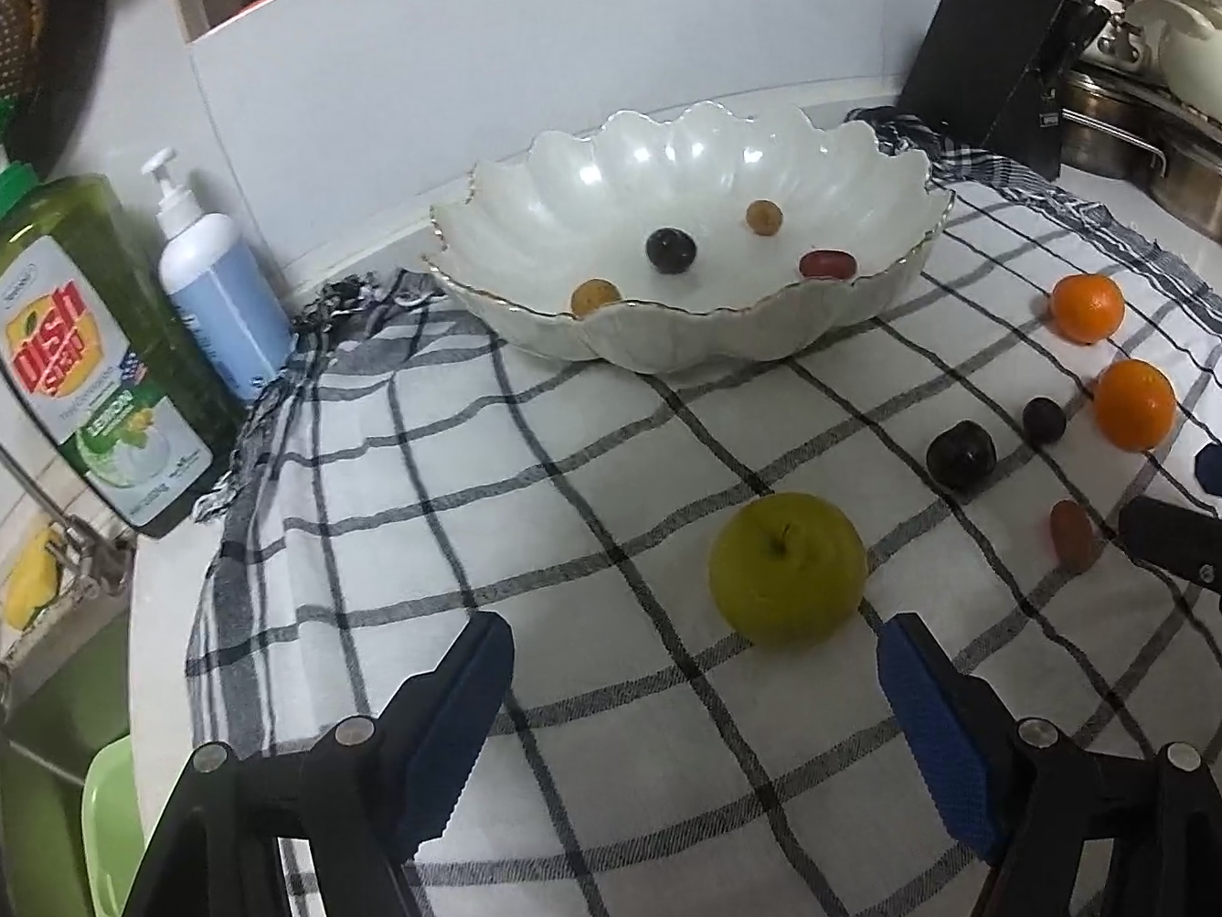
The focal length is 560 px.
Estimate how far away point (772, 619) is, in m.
0.152
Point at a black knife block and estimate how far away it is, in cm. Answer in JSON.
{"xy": [1002, 37], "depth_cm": 31.4}
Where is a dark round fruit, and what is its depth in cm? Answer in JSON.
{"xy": [961, 457], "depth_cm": 19.7}
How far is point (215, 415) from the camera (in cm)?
24.3
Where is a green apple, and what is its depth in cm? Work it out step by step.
Pixel: (789, 560)
Edges: (708, 568), (866, 568)
Span in the image = 866 − 708 = 158 px
Actual span ≈ 4.7 cm
Depth = focal length × actual span ÷ span in the image = 560 × 4.7 ÷ 158 = 16.7 cm
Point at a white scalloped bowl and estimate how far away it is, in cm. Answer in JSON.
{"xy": [555, 218], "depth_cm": 33.9}
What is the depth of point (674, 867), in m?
0.134
